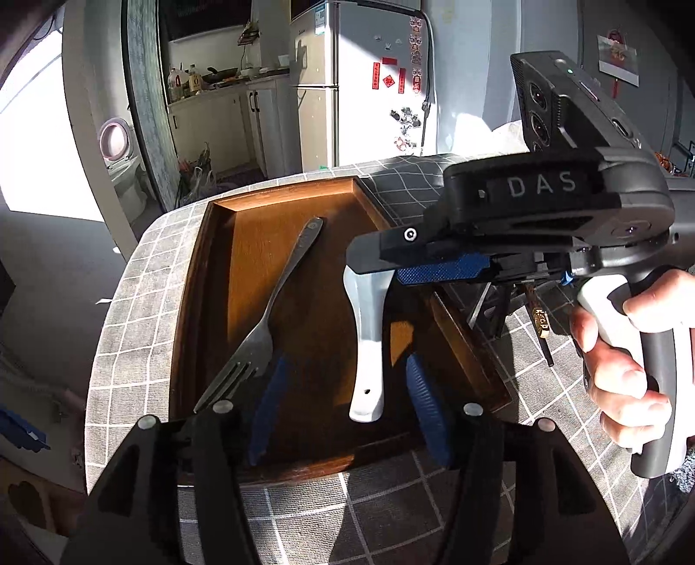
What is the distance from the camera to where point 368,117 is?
760 millimetres

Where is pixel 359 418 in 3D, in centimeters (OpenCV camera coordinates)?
(0.7, 6.6, 12.4)

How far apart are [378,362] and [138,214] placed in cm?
210.1

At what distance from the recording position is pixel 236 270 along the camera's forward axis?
0.208 m

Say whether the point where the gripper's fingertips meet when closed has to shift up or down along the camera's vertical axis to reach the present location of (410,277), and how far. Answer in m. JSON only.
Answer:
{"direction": "up", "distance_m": 0.041}

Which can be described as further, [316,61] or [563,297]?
[316,61]

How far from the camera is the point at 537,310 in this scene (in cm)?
14.7

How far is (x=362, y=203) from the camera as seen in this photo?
0.897 feet

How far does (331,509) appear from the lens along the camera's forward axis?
100mm

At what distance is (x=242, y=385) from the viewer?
0.088 metres

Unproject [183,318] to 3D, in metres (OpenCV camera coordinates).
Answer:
(-0.105, 0.020, 0.151)

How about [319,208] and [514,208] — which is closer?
[514,208]

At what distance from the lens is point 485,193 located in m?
0.061

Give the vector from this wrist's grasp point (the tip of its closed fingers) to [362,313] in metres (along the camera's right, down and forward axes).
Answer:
(0.011, -0.019, 0.033)

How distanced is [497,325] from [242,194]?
0.280 metres

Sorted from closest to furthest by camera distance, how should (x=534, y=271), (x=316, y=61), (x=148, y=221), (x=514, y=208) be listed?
1. (x=514, y=208)
2. (x=534, y=271)
3. (x=316, y=61)
4. (x=148, y=221)

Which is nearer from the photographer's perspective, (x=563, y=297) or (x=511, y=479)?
(x=511, y=479)

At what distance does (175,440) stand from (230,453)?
0.068ft

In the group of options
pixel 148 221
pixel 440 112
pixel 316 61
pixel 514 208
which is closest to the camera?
pixel 514 208

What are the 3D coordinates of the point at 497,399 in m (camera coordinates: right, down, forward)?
(0.078, 0.057, 0.112)

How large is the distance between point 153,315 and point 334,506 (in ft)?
0.663

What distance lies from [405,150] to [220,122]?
4.749 feet

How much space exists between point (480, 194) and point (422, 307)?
0.123 metres

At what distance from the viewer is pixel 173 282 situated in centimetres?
21.5

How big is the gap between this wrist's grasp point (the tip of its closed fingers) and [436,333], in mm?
68

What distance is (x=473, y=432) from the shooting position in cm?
6.5

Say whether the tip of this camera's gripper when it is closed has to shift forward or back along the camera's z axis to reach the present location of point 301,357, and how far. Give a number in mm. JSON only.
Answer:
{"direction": "forward", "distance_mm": 24}
